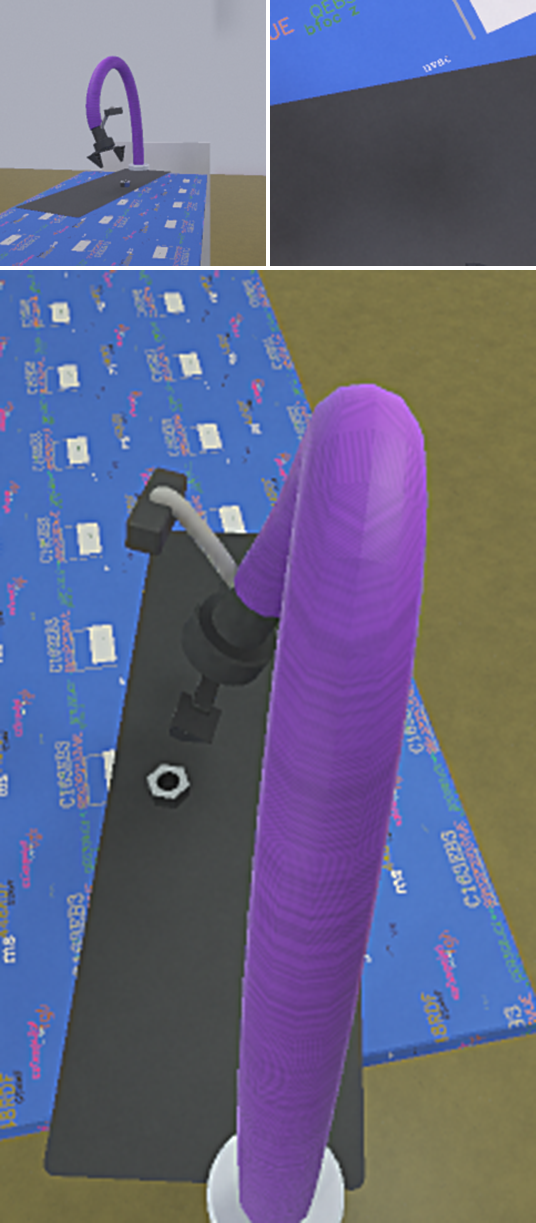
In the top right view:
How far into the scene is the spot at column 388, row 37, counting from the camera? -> The camera is 0.257 m from the spot at column 388, row 37.
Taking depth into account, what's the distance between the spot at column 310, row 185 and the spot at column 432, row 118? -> Around 0.065 m, point to point.
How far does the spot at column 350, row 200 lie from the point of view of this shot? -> 0.241 m.
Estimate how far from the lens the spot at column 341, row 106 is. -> Close to 0.248 m.
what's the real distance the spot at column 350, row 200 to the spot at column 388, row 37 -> About 0.081 m.
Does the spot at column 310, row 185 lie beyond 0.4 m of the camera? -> no
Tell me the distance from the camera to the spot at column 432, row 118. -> Looks like 0.253 m.
